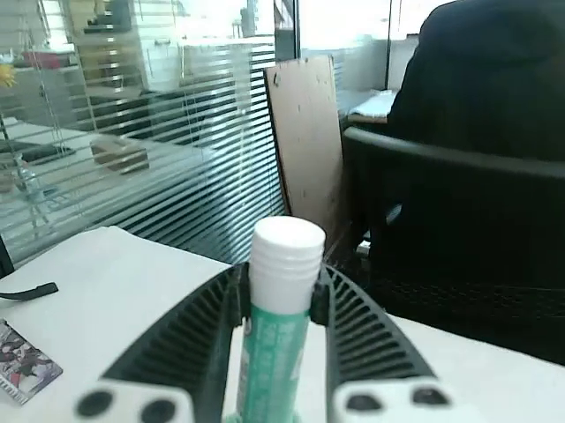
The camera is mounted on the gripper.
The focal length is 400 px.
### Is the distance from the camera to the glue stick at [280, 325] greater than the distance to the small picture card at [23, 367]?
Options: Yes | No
No

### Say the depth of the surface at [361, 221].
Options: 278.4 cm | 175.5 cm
175.5 cm

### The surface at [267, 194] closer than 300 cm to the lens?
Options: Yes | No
Yes

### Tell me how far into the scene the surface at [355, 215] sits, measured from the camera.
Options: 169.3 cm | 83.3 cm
169.3 cm

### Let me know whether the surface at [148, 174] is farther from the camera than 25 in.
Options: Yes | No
Yes

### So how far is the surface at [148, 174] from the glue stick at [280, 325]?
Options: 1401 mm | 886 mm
886 mm

